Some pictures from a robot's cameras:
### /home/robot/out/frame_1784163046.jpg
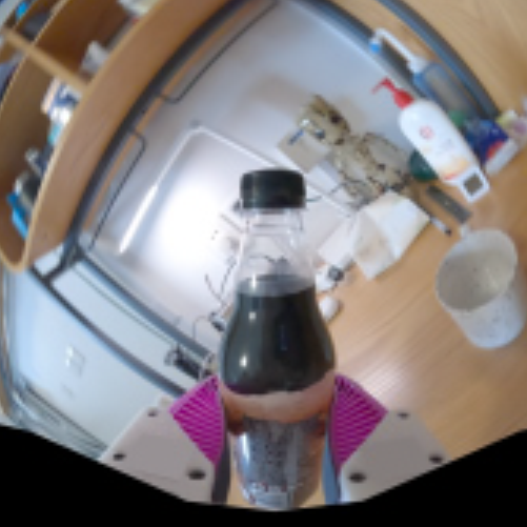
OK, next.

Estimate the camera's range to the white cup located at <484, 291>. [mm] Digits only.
205
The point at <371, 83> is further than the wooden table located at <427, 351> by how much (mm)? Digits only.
241
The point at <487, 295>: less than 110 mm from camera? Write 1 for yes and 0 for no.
0
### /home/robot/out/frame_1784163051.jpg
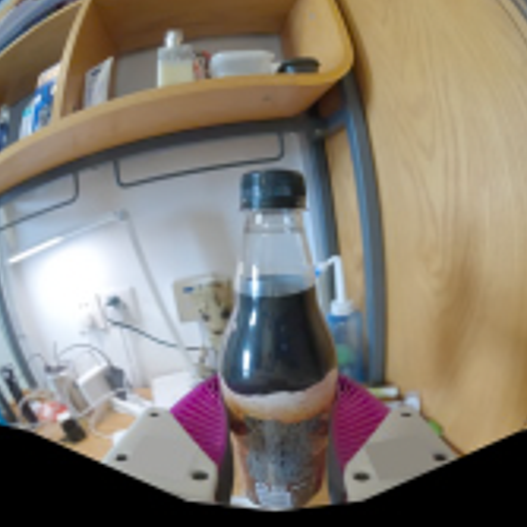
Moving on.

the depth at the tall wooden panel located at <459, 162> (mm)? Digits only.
224
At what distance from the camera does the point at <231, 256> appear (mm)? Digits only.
593
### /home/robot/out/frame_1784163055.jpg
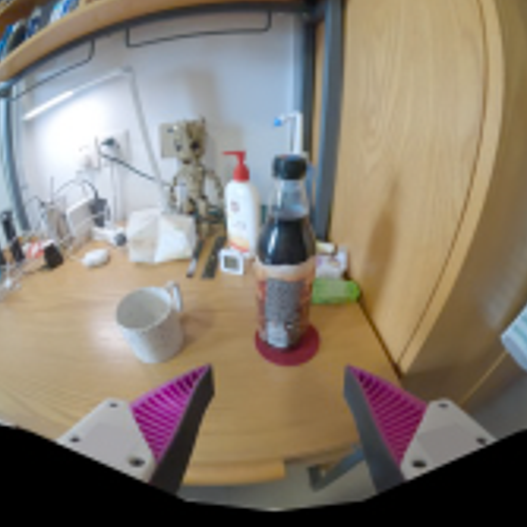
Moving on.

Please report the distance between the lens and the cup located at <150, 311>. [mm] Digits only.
370
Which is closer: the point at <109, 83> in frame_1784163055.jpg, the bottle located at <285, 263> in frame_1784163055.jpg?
bottle located at <285, 263> in frame_1784163055.jpg
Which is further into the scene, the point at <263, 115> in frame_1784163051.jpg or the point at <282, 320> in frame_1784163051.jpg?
point at <263, 115> in frame_1784163051.jpg
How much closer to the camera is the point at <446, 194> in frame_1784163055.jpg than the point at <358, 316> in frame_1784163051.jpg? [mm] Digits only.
261
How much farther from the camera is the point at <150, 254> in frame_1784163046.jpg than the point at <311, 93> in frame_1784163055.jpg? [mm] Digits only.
125
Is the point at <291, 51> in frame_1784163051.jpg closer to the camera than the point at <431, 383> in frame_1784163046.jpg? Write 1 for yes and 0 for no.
0
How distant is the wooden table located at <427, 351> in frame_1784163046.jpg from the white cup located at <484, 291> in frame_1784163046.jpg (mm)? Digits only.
87
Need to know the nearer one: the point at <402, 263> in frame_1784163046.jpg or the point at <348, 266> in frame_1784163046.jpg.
point at <402, 263> in frame_1784163046.jpg
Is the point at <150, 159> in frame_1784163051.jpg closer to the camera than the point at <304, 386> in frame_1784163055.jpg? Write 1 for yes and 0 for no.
0
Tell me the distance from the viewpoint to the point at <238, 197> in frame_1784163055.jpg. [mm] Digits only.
461
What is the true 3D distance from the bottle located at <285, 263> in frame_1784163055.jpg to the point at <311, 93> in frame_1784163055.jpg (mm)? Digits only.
478
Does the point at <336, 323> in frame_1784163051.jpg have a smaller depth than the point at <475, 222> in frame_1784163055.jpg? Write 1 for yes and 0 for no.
0
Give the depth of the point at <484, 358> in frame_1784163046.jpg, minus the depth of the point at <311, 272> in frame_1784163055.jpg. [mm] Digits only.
-118
